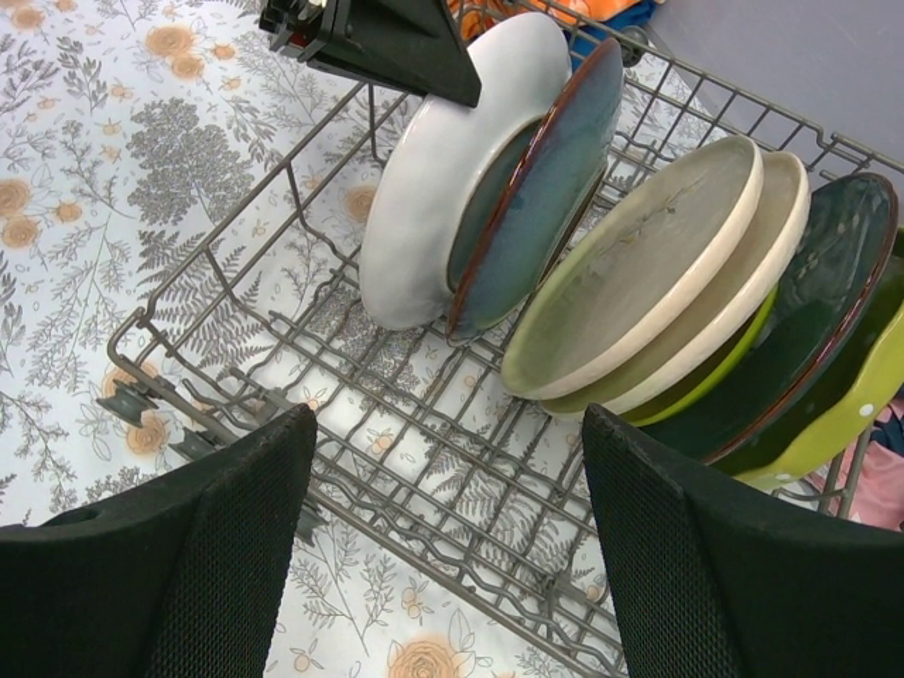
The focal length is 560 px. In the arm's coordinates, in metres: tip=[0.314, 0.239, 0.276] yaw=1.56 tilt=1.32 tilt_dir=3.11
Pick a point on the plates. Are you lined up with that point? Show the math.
Plates: at (636, 270)
Where the gripper would land if it went straight down: (420, 533)
Offset right in the image: about 0.122 m
Offset up in the image: about 0.137 m
Image right, in the arm's axes = (cos(yaw), sin(yaw)) = (cos(1.56), sin(1.56)) = (0.011, 1.000)
Image up, in the arm's axes = (-sin(yaw), cos(yaw)) = (-1.000, 0.011)
Move = offset right * image right + offset up * image up = 0.122 * (0.011, 1.000) + 0.137 * (-1.000, 0.011) = (-0.136, 0.124) m
Target = tip + move = (0.314, 0.239) + (-0.136, 0.124) = (0.178, 0.363) m
Distance to move = sqrt((-0.136)^2 + 0.124^2) = 0.184 m
Lined up (within 0.02 m)? 0.184 >= 0.02, so no
